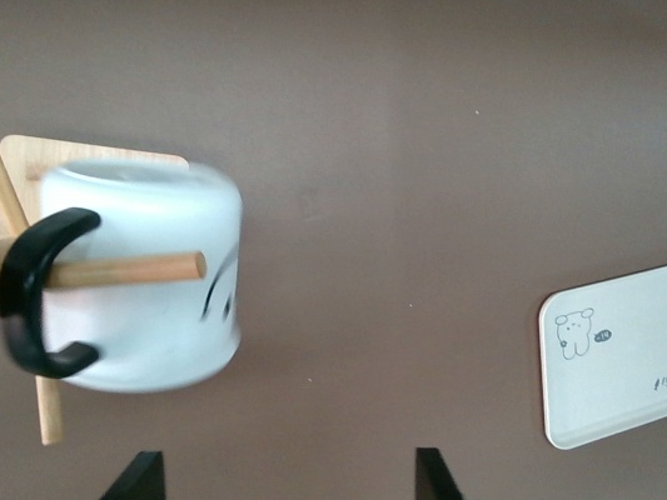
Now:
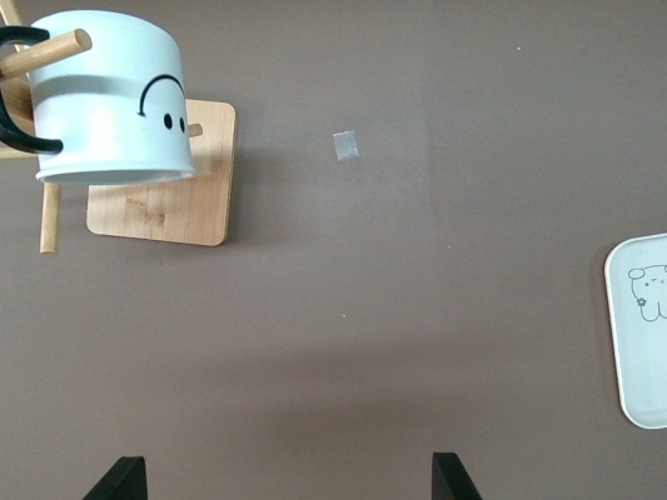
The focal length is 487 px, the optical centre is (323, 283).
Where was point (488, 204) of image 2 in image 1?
[446, 263]
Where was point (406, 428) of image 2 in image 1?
[370, 478]
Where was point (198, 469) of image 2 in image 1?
out of view
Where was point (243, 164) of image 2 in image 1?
hidden
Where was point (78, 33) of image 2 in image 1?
[198, 258]
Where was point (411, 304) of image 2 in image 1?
[375, 362]
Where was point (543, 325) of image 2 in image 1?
[489, 370]
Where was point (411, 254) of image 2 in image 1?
[376, 314]
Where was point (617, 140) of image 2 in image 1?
[552, 202]
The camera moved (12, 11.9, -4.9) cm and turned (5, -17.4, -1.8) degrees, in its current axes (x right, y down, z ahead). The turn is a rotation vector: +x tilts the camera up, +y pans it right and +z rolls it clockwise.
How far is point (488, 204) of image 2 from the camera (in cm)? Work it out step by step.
Match in image 1: (446, 263)
Lens distortion: small
With the camera's turn undone = (446, 263) rotated by (-5, 17.4, 1.8) degrees = (622, 313)
Parallax in x = 622 - 488 = 134 px
Pixels from centre = 622 - 323 = 299 px
Depth = (focal length * move right - pixels from centre * move ahead) / parallax = (487 * 12 - 299 * (-4.9)) / 134 = (5844 - (-1465.1)) / 134 = 7309.1 / 134 = 54.5 cm
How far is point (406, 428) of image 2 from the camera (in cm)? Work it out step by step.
Match in image 1: (370, 478)
Lens distortion: small
With the camera's turn undone = (370, 478) rotated by (-5, 17.4, 1.8) degrees = (527, 552)
Parallax in y = 552 - 428 = 124 px
Pixels from centre = 552 - 283 = 269 px
Depth = (focal length * move down - pixels from centre * move ahead) / parallax = (487 * 11.9 - 269 * (-4.9)) / 124 = (5795.3 - (-1318.1)) / 124 = 7113.4 / 124 = 57.4 cm
